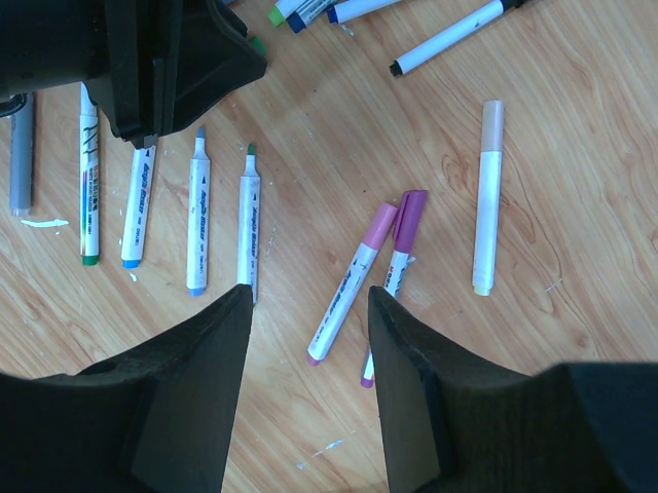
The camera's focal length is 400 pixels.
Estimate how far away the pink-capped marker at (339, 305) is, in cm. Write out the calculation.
Real size: about 12.3 cm
Edges: (310, 364), (391, 204)
Size in the image = sqrt((391 - 310)^2 + (364 - 204)^2) = 179 px
Distance = focal length * real size / size in the image = 400 * 12.3 / 179 = 27.5 cm
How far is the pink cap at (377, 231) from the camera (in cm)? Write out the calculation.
Real size: about 3.0 cm
Edges: (370, 247), (391, 205)
Size in the image = sqrt((391 - 370)^2 + (247 - 205)^2) = 47 px
Distance = focal length * real size / size in the image = 400 * 3.0 / 47 = 25.5 cm
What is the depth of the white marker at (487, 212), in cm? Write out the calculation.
Real size: about 12.3 cm
Edges: (482, 295), (495, 99)
Size in the image = sqrt((495 - 482)^2 + (295 - 99)^2) = 196 px
Distance = focal length * real size / size in the image = 400 * 12.3 / 196 = 25.1 cm
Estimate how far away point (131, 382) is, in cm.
6.2
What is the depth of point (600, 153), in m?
0.250
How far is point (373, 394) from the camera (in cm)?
29.0
